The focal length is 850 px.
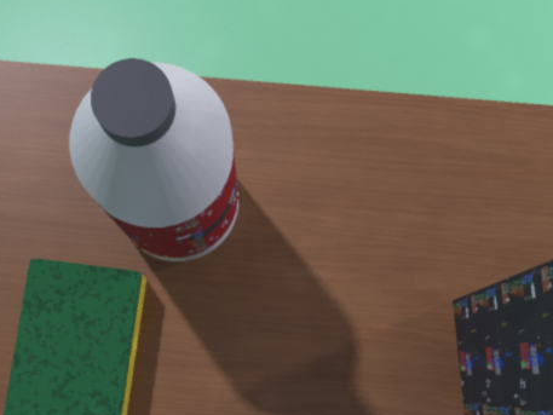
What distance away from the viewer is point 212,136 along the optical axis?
0.352 metres

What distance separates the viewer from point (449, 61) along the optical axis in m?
1.049

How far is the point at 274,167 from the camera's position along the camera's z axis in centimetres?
49.5

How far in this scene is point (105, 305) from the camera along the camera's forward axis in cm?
45.2

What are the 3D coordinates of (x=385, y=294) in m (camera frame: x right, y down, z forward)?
(0.061, 0.049, 0.481)

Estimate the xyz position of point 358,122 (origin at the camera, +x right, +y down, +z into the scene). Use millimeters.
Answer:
(48, -49, 501)

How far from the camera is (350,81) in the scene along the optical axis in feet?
3.416

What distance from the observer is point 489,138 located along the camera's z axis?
0.501 m

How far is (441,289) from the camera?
483 millimetres

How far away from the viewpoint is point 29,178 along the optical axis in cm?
49.0

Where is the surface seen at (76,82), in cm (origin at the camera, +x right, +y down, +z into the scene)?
(-11.8, -7.4, 50.2)

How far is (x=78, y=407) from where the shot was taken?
0.441 meters
